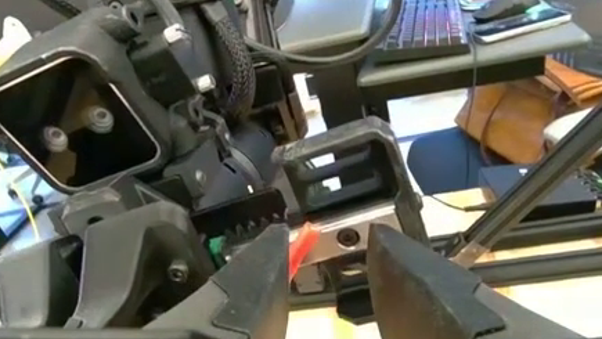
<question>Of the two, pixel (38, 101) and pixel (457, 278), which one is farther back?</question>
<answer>Pixel (38, 101) lies farther out.</answer>
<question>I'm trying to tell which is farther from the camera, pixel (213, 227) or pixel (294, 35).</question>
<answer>That's pixel (294, 35).</answer>
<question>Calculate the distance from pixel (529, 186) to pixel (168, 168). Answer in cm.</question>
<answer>My estimate is 37 cm.</answer>
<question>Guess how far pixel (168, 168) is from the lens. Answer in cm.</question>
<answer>Roughly 15 cm from the viewpoint.</answer>
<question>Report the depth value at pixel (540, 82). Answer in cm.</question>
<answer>That's 108 cm.</answer>
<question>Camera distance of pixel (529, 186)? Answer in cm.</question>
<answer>Approximately 42 cm.</answer>
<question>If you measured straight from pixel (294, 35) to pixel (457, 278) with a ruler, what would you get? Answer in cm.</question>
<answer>Around 79 cm.</answer>
